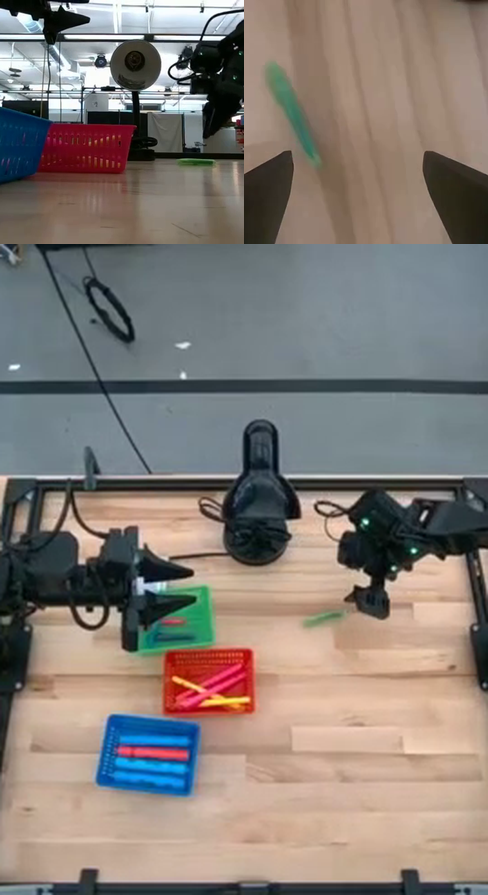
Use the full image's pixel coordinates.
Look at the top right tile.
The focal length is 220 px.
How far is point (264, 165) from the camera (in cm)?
8.5
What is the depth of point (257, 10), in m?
0.18
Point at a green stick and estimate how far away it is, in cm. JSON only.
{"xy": [292, 114], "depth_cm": 17.5}
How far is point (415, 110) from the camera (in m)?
0.17
